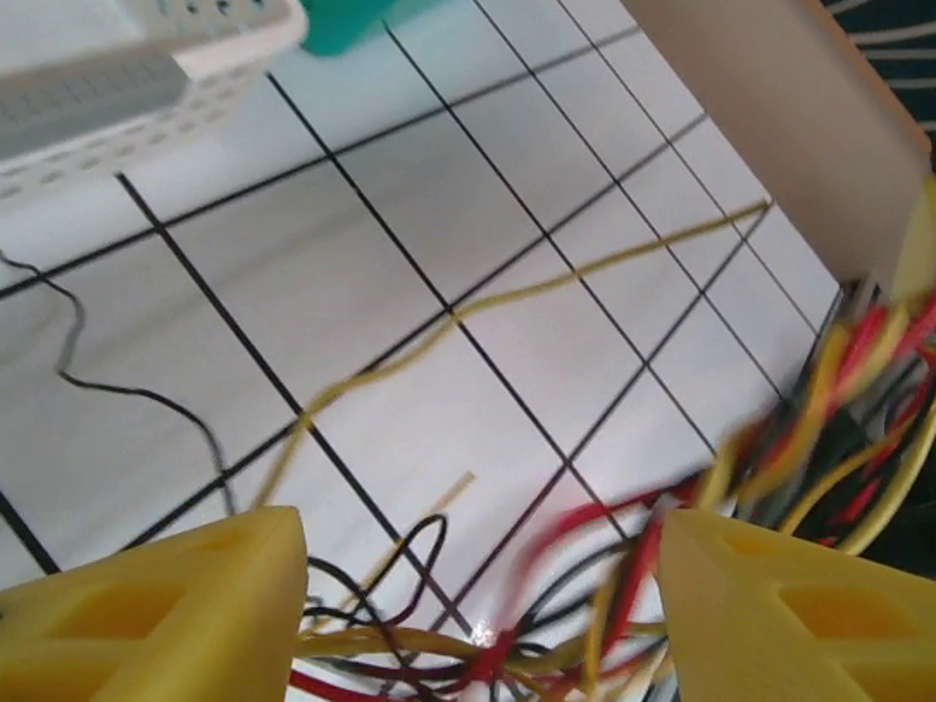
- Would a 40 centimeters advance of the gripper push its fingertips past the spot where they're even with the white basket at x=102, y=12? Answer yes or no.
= yes
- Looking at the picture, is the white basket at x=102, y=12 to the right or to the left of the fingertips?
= left
